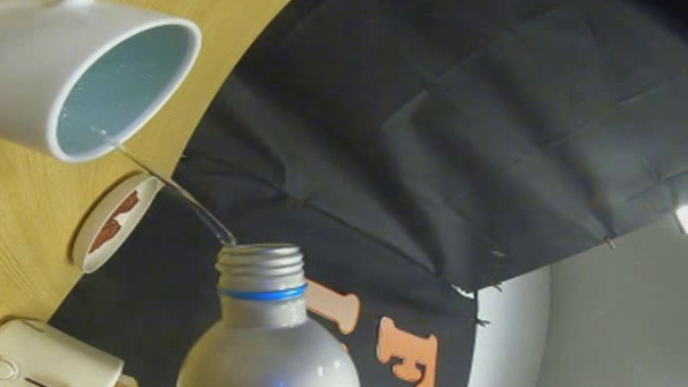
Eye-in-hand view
**Question:** distance from camera to pixel (455, 34)?
**Answer:** About 0.613 meters.

**Question:** Depth-wise, how much farther is pixel (316, 254) than pixel (212, 343)?
**Answer:** About 0.857 meters.

**Question:** How far does the camera sit from pixel (3, 209)?
**Answer:** About 0.195 meters.

**Question:** Please give distance of the white toaster-like appliance @ (48, 376) from pixel (100, 208).
**Answer:** About 0.257 meters.

**Question:** What's the camera's distance to the white toaster-like appliance @ (48, 376)?
**Answer:** About 0.266 meters.

**Question:** Which is closer to where the photo was taken from, pixel (16, 313) or pixel (135, 177)?
**Answer:** Pixel (16, 313).

**Question:** Range to pixel (100, 208)?
**Answer:** About 0.413 meters.

